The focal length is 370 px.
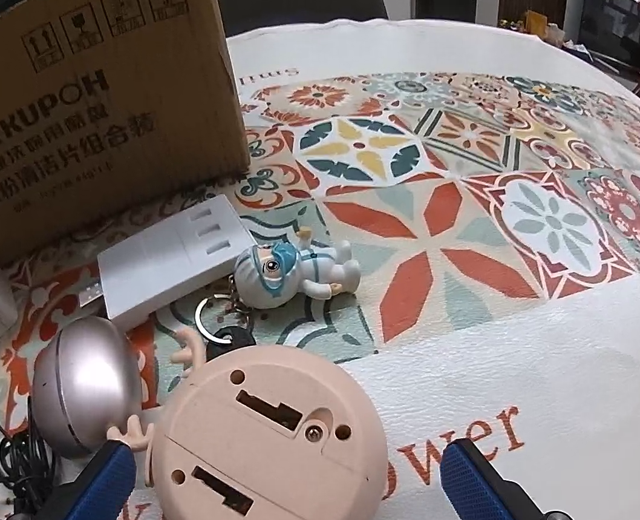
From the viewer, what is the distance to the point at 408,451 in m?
0.116

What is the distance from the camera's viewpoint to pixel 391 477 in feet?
0.362

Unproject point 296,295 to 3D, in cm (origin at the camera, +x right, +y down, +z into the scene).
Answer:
(-1.0, 1.5, 16.3)

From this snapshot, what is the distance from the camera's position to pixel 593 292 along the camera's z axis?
161 mm

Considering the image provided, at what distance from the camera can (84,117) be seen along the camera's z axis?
0.159 m

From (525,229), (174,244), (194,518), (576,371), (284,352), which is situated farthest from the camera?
(525,229)

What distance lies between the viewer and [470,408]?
4.94 inches

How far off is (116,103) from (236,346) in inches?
5.55

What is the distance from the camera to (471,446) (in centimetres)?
9.3

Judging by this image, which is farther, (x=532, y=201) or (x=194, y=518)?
(x=532, y=201)

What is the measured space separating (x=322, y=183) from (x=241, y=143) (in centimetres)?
5.3

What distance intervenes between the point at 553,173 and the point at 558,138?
7.4 centimetres

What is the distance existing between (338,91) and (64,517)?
0.346 m

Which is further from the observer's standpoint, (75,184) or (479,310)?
(75,184)

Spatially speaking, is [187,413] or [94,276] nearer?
[187,413]

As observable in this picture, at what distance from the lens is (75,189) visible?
0.184m

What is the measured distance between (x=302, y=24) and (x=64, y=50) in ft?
1.663

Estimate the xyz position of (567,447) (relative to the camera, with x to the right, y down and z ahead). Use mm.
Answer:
(101, 67, 111)

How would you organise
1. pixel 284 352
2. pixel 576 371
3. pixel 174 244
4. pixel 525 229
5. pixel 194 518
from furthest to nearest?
1. pixel 525 229
2. pixel 174 244
3. pixel 576 371
4. pixel 284 352
5. pixel 194 518

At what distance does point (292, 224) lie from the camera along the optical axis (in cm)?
19.4

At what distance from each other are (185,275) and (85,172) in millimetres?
99

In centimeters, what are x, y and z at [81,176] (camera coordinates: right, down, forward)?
(-13.4, -5.5, 18.1)

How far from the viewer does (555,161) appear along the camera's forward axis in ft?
0.797
